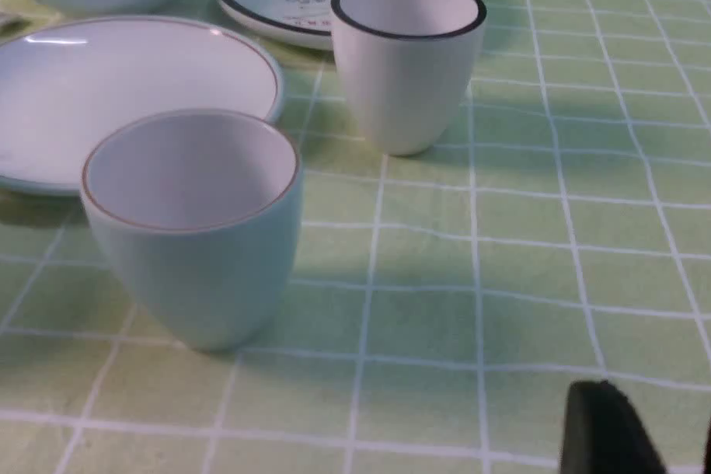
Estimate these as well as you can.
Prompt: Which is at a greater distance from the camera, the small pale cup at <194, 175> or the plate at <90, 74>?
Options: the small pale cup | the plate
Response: the plate

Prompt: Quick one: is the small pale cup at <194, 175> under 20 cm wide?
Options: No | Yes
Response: Yes

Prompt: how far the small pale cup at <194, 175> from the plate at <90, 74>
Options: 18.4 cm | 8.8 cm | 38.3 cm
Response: 18.4 cm

